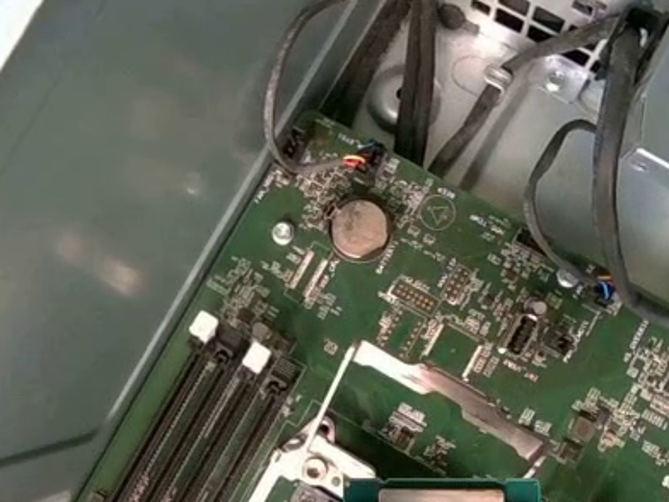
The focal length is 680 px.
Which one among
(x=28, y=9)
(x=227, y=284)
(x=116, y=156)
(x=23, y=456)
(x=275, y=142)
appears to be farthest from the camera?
(x=227, y=284)

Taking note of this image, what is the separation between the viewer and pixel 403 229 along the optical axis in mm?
237

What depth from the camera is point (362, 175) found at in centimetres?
24.2

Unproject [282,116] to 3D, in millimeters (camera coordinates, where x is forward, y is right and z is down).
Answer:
(237, -18, -46)

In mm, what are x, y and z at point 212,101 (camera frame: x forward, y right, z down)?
(187, -33, -40)

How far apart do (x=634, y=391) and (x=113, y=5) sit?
192 mm

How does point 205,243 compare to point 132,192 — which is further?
point 205,243

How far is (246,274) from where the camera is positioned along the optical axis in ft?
0.80

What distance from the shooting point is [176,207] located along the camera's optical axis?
20.1 cm

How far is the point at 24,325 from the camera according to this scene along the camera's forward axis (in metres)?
0.16

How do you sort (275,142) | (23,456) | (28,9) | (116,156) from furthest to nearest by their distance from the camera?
(275,142) > (23,456) > (116,156) > (28,9)

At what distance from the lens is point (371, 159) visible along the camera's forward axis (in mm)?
225

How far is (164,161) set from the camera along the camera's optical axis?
0.593ft

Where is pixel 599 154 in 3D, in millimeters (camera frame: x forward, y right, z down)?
(163, 66, -24)

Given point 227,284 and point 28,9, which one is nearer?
point 28,9

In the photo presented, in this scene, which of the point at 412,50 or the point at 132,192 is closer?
the point at 132,192

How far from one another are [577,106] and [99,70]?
178 millimetres

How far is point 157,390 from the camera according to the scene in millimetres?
241

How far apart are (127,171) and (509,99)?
15.0 cm

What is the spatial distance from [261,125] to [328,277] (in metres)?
0.06

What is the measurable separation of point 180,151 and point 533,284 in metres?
0.12

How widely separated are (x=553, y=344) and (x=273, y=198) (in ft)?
0.36

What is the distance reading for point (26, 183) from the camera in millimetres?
134
